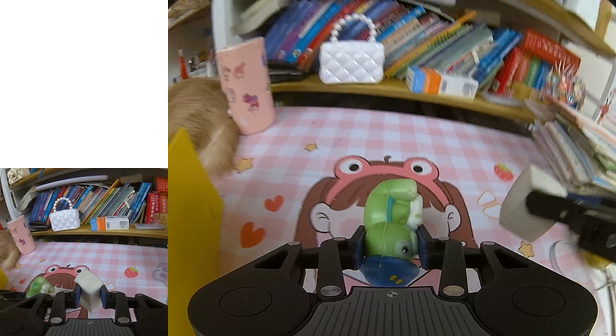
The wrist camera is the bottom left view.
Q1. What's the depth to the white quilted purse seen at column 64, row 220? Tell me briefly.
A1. 18.1 inches, roughly.

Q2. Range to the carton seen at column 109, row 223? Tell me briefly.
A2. About 16.2 inches from the camera.

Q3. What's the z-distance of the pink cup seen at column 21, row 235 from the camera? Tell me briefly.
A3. I'd estimate 16.7 inches.

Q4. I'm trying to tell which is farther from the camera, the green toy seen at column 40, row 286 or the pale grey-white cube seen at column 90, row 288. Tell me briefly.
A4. I think the green toy.

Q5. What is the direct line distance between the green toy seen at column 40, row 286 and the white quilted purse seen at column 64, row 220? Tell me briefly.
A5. Around 12.6 inches, point to point.

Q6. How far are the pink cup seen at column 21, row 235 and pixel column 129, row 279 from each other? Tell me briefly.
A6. My estimate is 16.8 inches.

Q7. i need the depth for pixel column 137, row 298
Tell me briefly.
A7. Approximately 3.0 inches.

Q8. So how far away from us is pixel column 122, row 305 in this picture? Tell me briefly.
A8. Somewhere near 2.7 inches.

